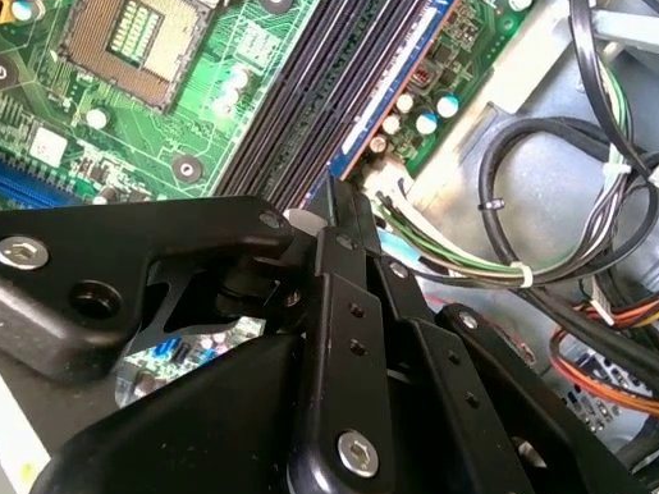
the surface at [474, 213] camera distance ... 231 millimetres
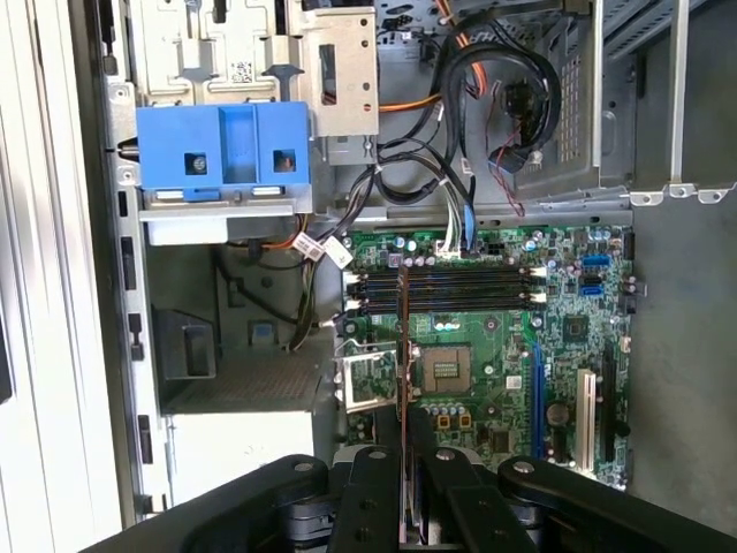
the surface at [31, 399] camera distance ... 412 millimetres
